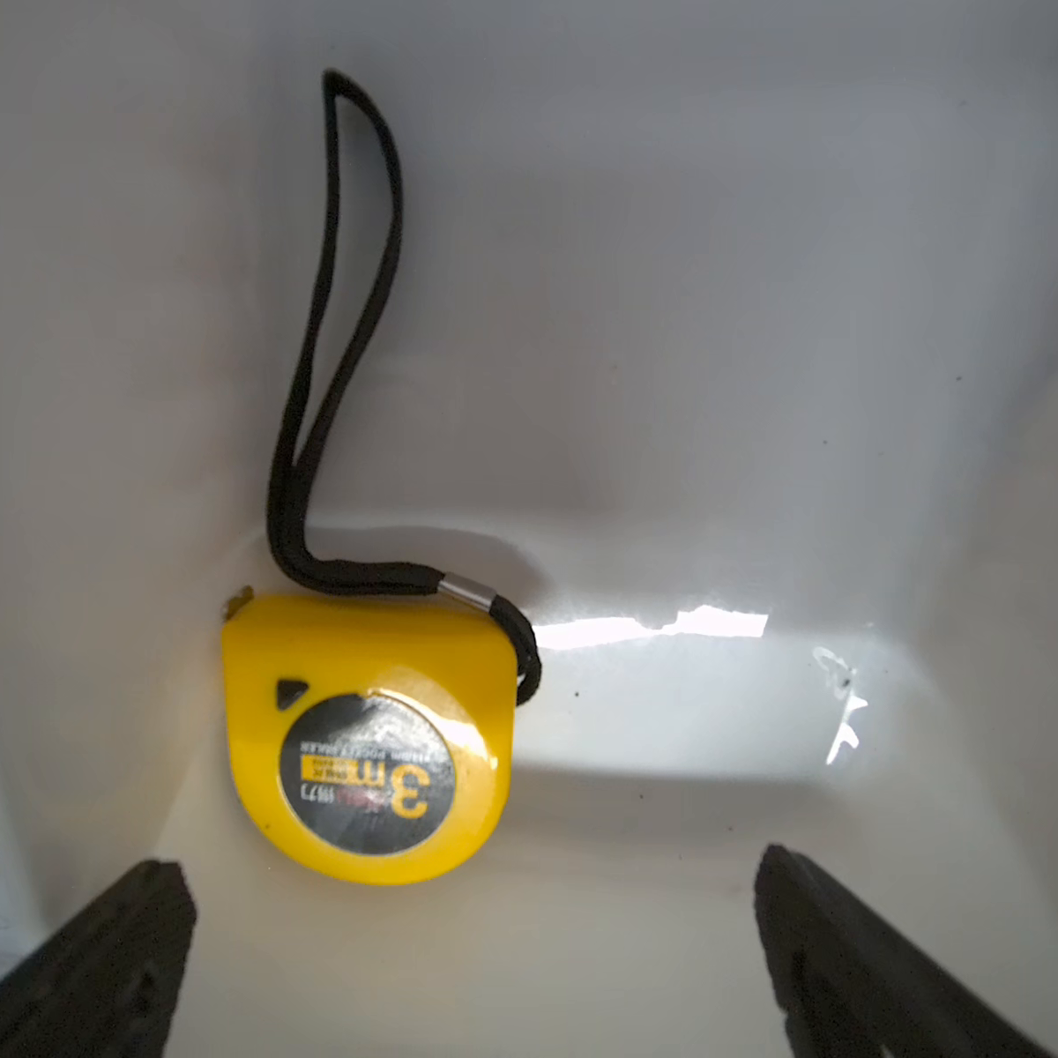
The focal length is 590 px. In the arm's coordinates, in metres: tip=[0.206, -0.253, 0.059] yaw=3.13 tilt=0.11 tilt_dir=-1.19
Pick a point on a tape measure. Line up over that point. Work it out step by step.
Tape measure: pixel (374, 692)
Going straight down, the gripper lands at: (479, 785)
Gap right in the picture ≈ -0.020 m
Gap up in the picture ≈ 0.018 m
Picture right, in the arm's axes = (cos(yaw), sin(yaw)) = (cos(3.13), sin(3.13)) = (-1.000, 0.012)
Picture up, in the arm's axes = (-sin(yaw), cos(yaw)) = (-0.012, -1.000)
Move = gap right * picture right + gap up * picture up = -0.020 * (-1.000, 0.012) + 0.018 * (-0.012, -1.000) = (0.020, -0.018) m
Goal = tip + move = (0.206, -0.253) + (0.020, -0.018) = (0.226, -0.271) m
Length of the move = sqrt(0.020^2 + (-0.018)^2) = 0.027 m
Lined up already (within 0.02 m)? 0.027 >= 0.02, so no
